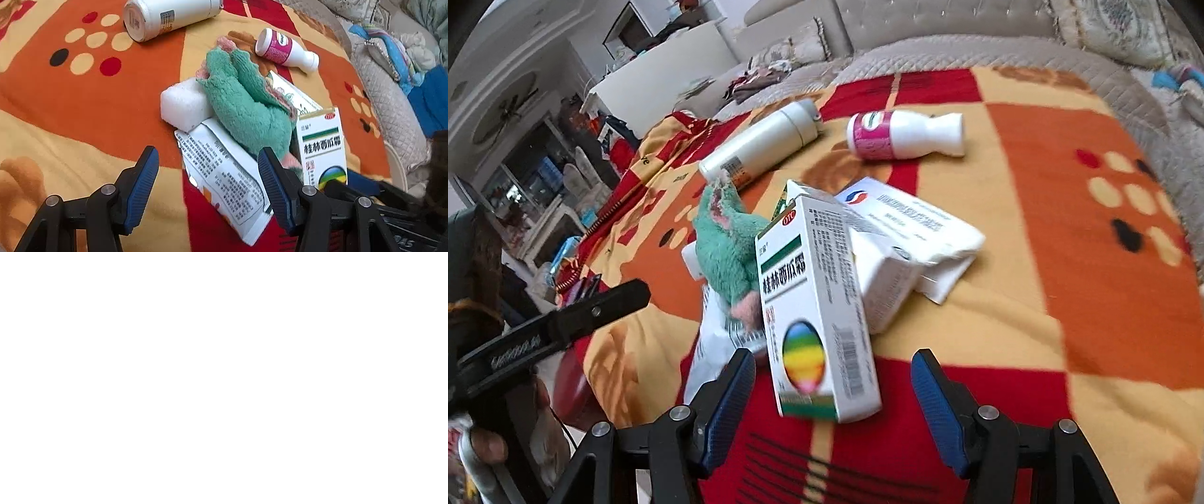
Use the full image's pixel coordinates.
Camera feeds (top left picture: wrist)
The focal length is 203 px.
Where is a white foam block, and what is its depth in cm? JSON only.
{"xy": [183, 104], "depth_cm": 18.0}
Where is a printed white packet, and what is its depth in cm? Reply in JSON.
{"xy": [227, 177], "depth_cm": 16.6}
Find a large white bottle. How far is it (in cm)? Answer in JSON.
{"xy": [175, 11], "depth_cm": 25.9}
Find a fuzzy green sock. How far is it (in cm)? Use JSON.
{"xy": [243, 97], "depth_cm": 17.2}
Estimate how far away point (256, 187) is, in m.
0.155
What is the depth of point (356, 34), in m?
1.133
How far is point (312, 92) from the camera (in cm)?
31.2
